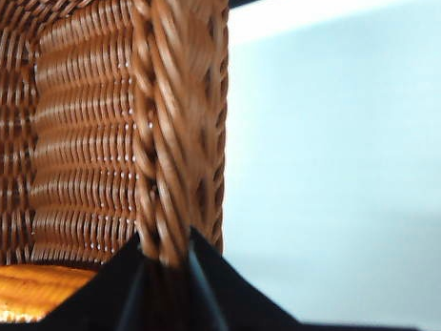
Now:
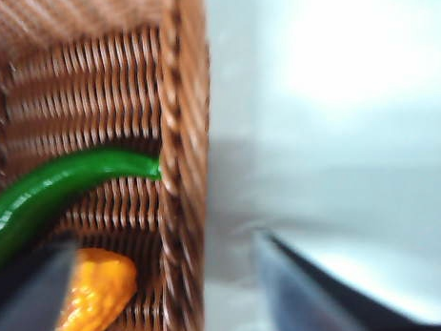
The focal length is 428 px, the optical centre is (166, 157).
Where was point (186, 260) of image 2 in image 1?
on the gripper
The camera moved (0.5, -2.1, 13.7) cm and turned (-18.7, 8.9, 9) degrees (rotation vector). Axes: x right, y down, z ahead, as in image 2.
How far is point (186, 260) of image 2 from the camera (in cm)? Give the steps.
In image 1: it moves with the camera, so can't triangulate
Depth ~ 10.7 cm
